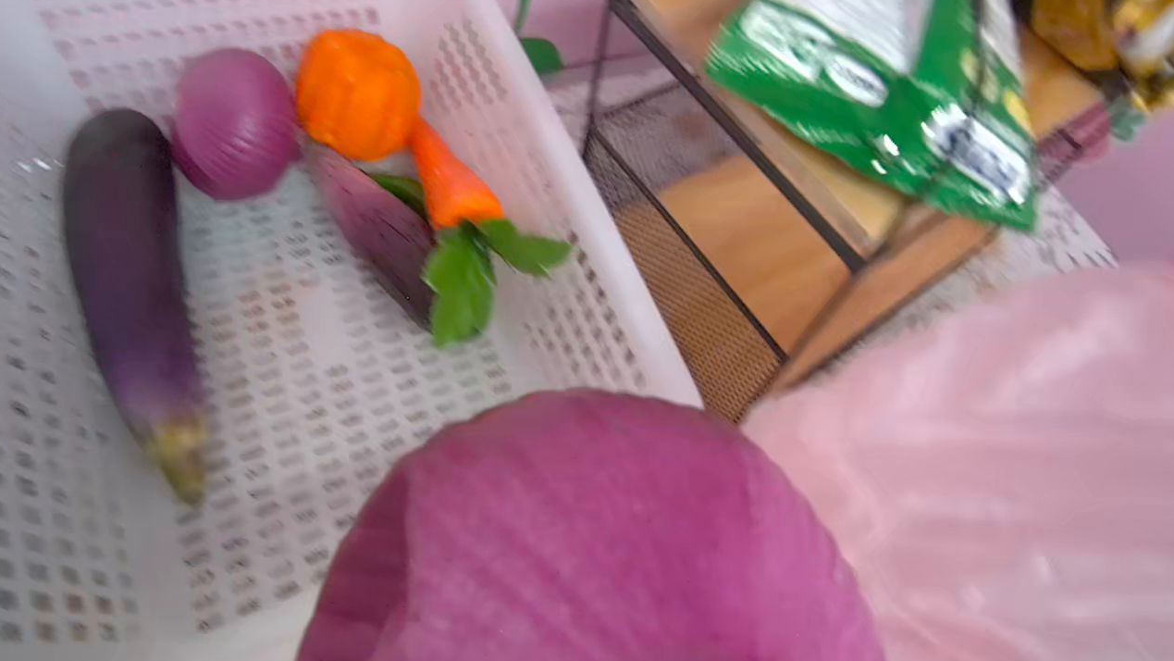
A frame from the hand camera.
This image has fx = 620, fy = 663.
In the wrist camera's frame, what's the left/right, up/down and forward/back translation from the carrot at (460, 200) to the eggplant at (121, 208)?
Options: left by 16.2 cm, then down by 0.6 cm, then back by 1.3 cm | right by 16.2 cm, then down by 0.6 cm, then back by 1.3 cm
left by 16.2 cm, then down by 0.6 cm, then back by 1.3 cm
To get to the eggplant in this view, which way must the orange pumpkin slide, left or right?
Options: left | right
left
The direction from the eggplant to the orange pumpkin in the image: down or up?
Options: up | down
up
